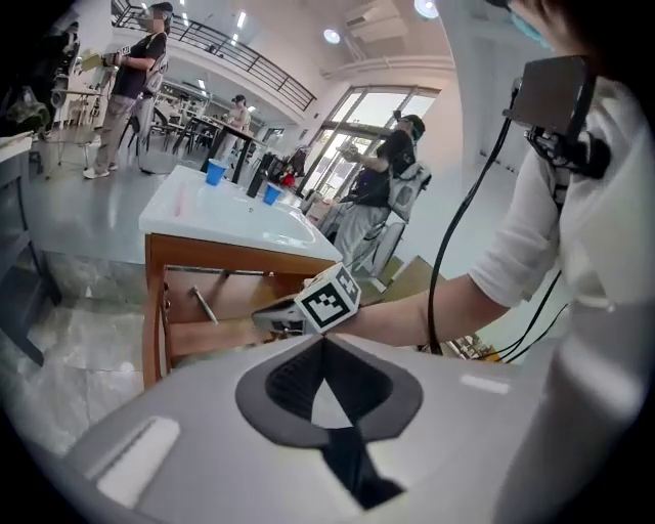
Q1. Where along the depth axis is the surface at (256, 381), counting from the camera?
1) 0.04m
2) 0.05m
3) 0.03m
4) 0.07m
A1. 2

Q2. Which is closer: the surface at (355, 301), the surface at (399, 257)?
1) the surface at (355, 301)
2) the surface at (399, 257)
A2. 1

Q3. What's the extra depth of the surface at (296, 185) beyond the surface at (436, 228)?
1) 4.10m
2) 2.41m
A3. 2

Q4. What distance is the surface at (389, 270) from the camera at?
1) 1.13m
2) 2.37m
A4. 2

